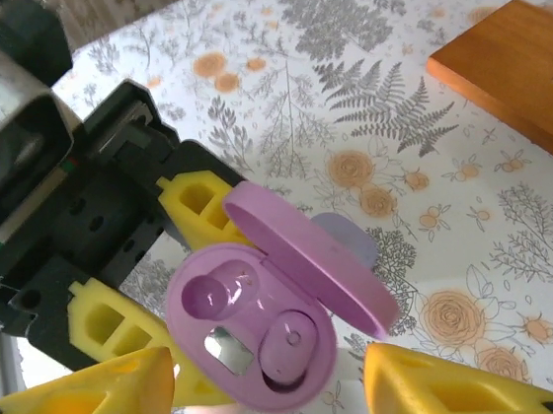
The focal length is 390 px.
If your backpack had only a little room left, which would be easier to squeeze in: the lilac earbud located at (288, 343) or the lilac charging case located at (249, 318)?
The lilac earbud
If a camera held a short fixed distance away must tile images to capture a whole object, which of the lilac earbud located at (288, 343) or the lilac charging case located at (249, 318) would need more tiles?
The lilac charging case
